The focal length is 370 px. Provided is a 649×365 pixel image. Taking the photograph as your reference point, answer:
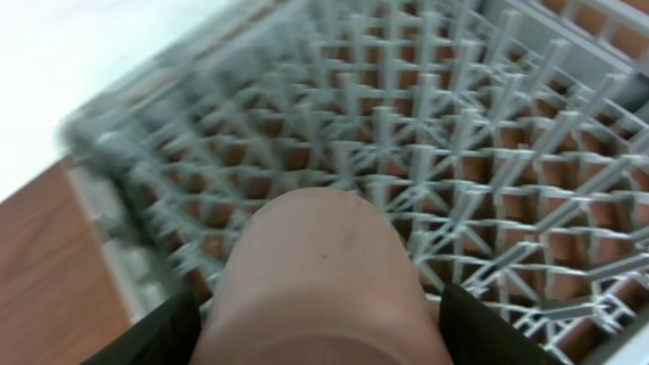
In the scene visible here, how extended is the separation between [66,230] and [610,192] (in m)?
0.598

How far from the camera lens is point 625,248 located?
33.4cm

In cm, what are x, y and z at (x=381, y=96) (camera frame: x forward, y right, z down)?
(42.9, 6.5, -10.0)

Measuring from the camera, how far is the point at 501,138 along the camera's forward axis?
389 millimetres

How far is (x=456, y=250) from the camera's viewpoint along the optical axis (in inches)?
13.76

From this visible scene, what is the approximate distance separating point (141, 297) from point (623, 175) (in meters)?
0.446

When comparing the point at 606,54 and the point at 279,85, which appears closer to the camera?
the point at 606,54

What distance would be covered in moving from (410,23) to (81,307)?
511 mm

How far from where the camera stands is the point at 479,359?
0.244 feet

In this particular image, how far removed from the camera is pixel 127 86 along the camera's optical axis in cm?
39.2

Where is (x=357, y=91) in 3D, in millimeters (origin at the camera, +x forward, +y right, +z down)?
(434, 38, -106)

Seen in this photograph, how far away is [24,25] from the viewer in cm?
35.8

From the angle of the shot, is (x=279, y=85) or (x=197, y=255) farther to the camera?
(x=279, y=85)

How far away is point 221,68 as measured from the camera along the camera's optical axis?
0.443 metres

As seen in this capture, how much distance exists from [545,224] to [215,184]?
33.8 centimetres

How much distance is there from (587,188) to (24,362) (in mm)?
603

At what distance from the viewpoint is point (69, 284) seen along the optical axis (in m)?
0.410

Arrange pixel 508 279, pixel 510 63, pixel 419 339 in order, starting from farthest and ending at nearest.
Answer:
pixel 510 63 → pixel 508 279 → pixel 419 339

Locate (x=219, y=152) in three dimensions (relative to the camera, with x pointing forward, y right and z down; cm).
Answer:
(43.3, -12.4, -3.5)

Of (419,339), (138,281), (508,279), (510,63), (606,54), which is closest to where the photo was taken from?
(419,339)

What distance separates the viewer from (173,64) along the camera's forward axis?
409mm

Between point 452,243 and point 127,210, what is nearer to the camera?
point 452,243
